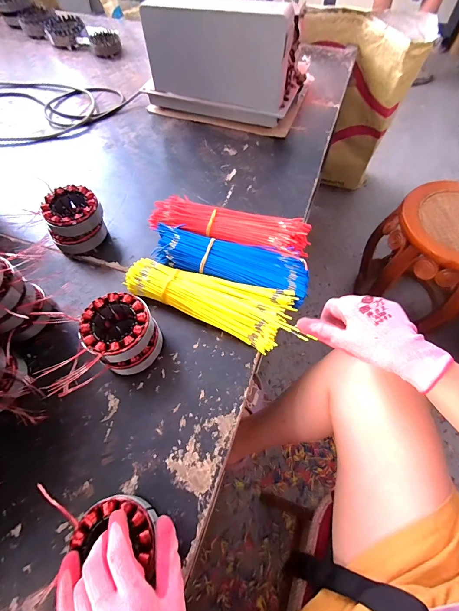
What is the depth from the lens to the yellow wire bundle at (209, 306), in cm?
44.8
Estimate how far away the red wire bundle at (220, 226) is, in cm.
52.6
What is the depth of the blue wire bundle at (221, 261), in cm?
48.6
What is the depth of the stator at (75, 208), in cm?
49.6
